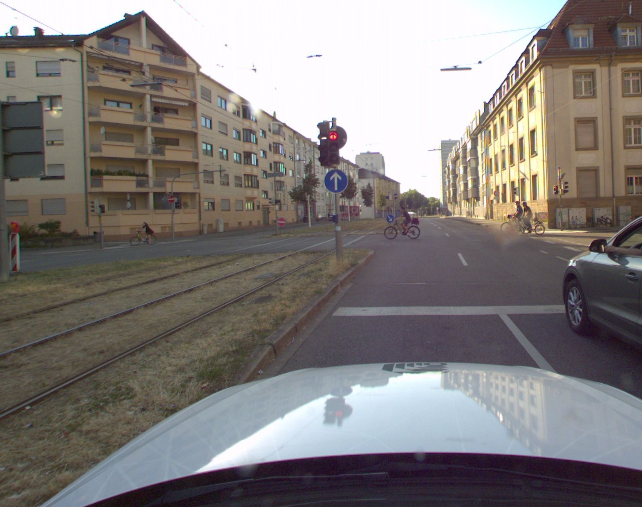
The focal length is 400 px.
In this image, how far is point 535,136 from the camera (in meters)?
26.6

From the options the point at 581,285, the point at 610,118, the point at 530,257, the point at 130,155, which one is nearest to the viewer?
the point at 581,285

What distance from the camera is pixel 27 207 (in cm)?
3791

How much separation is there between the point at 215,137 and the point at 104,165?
10.7m

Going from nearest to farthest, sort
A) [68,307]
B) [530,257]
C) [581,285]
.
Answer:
[581,285] → [68,307] → [530,257]

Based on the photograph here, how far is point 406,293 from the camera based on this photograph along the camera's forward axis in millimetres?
7197

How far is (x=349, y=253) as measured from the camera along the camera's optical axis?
13.2 meters

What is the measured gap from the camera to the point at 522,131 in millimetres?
29128

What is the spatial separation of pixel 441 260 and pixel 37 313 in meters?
8.96

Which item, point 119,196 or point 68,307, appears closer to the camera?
point 68,307

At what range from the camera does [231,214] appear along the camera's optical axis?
4767 cm

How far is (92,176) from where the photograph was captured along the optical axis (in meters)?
35.7

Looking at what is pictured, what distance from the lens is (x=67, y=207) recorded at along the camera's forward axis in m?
37.2

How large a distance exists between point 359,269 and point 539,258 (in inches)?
217

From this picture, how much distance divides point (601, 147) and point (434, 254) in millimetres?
19235

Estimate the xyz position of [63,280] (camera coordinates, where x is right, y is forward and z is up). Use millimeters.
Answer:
(-5915, 11218, -535)

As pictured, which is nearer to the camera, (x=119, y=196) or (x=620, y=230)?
(x=620, y=230)

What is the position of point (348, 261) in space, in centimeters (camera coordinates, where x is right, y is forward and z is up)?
(80, 1037, -19)

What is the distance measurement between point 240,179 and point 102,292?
42.1m

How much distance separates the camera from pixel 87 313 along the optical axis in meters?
7.32

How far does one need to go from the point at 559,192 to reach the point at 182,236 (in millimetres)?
31754

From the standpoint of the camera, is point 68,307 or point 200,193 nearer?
point 68,307

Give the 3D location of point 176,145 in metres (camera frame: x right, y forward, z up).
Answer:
(-12.84, 40.07, 10.10)
